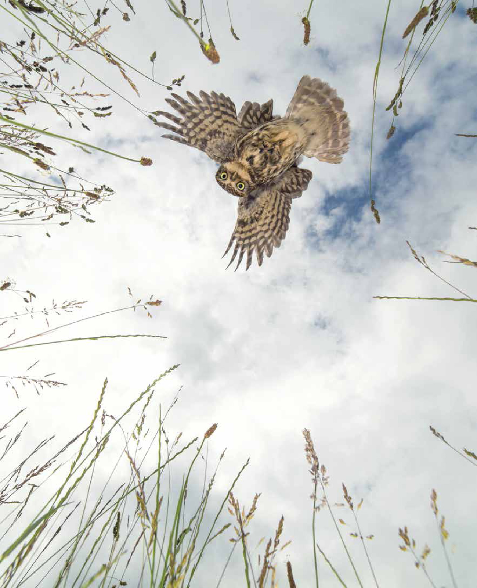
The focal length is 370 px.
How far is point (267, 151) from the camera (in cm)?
54.5
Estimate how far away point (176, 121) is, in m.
0.55
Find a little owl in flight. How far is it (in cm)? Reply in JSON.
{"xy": [262, 153], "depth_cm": 54.5}
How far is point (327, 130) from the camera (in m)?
0.62
